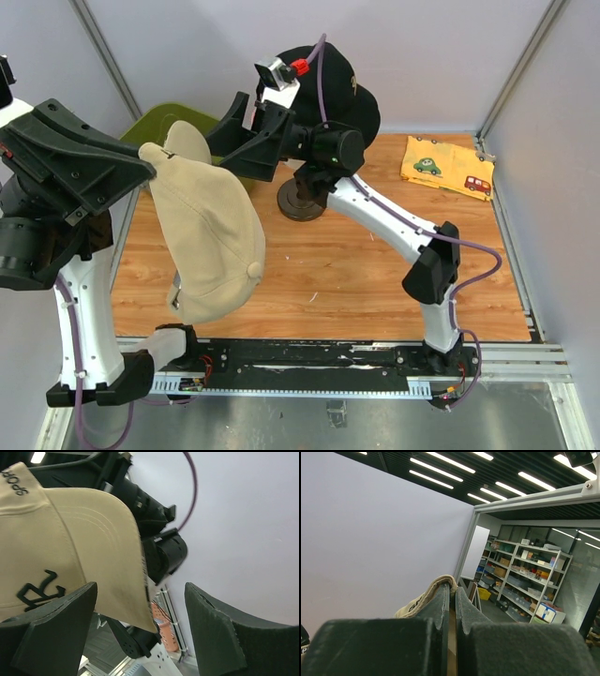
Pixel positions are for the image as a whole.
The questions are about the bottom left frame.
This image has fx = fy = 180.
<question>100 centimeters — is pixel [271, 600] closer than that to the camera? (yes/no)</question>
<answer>Yes.</answer>
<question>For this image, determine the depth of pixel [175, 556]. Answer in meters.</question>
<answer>0.289</answer>
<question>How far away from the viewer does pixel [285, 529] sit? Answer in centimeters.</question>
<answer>45.1</answer>
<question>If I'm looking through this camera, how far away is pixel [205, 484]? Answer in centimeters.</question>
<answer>54.0</answer>
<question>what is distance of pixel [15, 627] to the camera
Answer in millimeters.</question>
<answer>59</answer>
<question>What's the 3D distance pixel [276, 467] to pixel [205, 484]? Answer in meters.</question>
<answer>0.176</answer>
